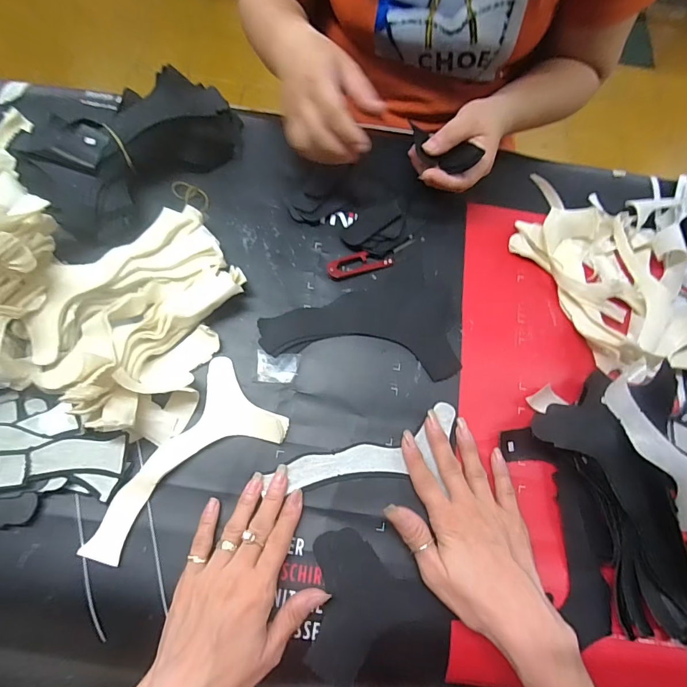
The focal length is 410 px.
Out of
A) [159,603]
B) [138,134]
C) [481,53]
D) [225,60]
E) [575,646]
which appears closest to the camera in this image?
[575,646]

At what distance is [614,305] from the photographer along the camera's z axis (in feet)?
1.395

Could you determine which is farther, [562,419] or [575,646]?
[562,419]

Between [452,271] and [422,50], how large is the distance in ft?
0.821

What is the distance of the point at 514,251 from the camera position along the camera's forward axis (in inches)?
17.27

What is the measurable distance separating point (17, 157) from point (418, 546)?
19.60 inches

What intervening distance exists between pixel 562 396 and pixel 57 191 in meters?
0.511

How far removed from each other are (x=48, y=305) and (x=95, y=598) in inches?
9.43

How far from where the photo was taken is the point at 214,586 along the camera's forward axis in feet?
0.968

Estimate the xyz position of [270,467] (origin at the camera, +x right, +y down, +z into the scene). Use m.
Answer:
(-0.063, 0.108, 0.354)

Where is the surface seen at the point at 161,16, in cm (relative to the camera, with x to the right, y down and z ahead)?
(-64.8, -116.6, 145.3)

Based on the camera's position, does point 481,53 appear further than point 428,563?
Yes

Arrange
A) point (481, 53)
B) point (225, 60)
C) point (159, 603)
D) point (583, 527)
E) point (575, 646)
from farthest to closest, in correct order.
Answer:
1. point (225, 60)
2. point (481, 53)
3. point (583, 527)
4. point (159, 603)
5. point (575, 646)

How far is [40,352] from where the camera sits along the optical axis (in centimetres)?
34.2

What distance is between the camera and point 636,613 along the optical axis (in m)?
0.321

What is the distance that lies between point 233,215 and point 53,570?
348 millimetres

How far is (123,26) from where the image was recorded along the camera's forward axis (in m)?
1.414

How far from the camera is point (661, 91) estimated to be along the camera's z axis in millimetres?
1701

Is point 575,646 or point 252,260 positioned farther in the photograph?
point 252,260

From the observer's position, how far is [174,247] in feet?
1.274

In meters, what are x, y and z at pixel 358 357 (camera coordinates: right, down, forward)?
(0.014, 0.014, 0.390)

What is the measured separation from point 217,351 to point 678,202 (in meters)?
0.543

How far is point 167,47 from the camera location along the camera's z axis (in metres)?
1.469
